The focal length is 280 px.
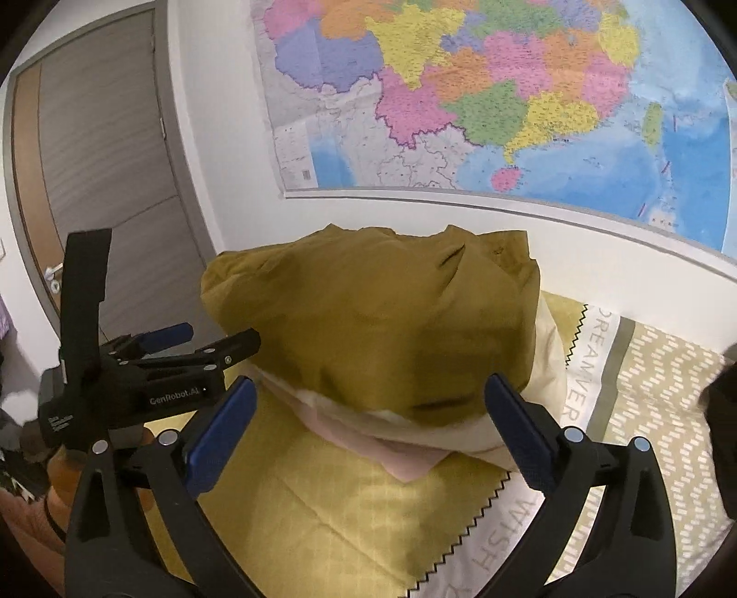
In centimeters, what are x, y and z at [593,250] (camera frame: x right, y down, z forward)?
(23.8, -6.1, 23.0)

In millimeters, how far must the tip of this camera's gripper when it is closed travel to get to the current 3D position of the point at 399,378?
53

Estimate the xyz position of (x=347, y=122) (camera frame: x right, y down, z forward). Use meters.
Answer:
(-0.033, -0.296, 0.389)

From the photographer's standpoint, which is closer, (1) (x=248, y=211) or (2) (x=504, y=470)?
(2) (x=504, y=470)

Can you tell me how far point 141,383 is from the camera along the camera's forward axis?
0.393ft

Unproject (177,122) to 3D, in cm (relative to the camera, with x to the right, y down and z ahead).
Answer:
(-83.3, -80.8, 84.7)

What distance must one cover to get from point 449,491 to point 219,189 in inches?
46.93

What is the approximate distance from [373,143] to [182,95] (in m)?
1.131

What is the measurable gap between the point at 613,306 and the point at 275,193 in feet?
2.391

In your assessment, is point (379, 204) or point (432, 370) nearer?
point (432, 370)

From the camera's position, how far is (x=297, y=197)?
0.600m

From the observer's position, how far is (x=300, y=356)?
0.726ft

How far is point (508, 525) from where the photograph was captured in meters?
0.146

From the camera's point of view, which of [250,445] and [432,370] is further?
[250,445]

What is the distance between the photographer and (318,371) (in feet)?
0.691

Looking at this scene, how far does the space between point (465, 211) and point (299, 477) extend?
35.1cm

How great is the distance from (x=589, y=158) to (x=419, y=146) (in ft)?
0.711

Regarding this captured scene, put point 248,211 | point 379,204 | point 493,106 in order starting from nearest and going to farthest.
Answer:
point 493,106 → point 379,204 → point 248,211

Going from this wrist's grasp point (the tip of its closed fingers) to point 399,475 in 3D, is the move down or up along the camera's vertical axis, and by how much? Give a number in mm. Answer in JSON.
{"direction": "down", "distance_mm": 101}

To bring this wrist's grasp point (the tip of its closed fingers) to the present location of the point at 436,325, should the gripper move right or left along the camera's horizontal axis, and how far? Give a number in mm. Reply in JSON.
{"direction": "right", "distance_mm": 44}

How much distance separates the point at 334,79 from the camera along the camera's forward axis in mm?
353

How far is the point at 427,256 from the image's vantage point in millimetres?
239

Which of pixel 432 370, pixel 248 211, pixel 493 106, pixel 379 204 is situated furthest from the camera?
pixel 248 211

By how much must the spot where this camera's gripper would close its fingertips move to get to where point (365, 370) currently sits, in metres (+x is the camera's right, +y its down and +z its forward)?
(-0.003, 0.005, 0.058)

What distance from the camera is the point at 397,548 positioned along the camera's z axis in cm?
15.5

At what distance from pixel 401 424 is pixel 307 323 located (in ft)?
0.346

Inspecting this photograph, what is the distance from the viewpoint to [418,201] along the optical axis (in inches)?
15.04
